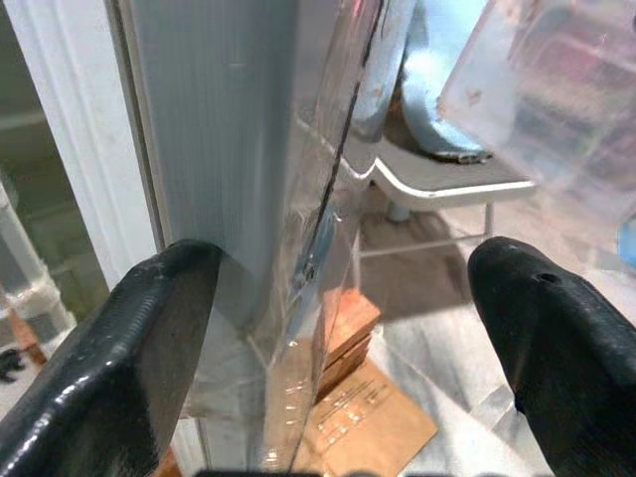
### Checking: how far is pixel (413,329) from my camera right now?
Pixel (413,329) sits about 1.037 metres away.

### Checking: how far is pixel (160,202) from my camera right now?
Pixel (160,202) sits about 0.098 metres away.

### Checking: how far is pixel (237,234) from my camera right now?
Pixel (237,234) sits about 0.095 metres away.

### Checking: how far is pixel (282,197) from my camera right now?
Pixel (282,197) sits about 0.092 metres away.

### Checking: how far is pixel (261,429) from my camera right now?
Pixel (261,429) sits about 0.164 metres away.

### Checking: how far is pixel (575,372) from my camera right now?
Pixel (575,372) sits about 0.064 metres away.

